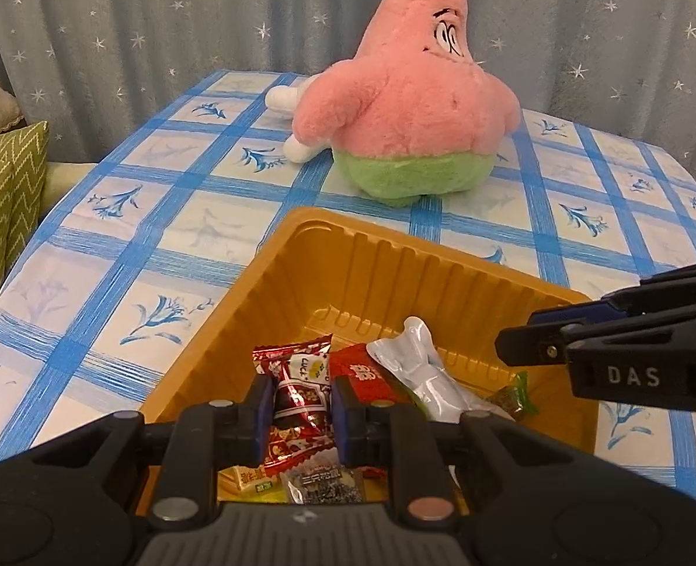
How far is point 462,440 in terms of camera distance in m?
0.094

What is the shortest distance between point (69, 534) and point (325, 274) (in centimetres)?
25.6

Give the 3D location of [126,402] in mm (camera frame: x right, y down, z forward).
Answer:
(-143, 79, 250)

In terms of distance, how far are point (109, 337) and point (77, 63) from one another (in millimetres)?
782

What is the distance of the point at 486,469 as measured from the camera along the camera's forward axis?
0.076 metres

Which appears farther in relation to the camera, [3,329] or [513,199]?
[513,199]

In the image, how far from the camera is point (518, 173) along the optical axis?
1.501ft

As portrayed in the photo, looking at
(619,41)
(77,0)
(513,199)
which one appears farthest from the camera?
(77,0)

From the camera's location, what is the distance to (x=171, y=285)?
31.9 cm

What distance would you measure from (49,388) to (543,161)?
0.553 m

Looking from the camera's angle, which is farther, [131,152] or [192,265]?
[131,152]

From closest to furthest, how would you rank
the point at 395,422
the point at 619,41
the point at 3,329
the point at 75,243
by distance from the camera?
the point at 395,422, the point at 3,329, the point at 75,243, the point at 619,41

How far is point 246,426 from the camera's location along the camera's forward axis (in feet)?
0.327

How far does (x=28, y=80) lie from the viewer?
0.721 meters

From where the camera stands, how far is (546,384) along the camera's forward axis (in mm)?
245

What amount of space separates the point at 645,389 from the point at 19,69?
1.145 meters

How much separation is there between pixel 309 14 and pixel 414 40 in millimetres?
370

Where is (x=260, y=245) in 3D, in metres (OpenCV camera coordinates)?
(-0.072, -0.031, 0.353)

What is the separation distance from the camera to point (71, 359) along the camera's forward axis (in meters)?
0.263

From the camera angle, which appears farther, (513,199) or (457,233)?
(513,199)

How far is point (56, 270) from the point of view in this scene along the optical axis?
0.318 metres

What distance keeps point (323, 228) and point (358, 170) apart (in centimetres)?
9.4

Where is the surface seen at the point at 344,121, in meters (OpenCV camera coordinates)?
(-0.001, -0.124, 0.320)
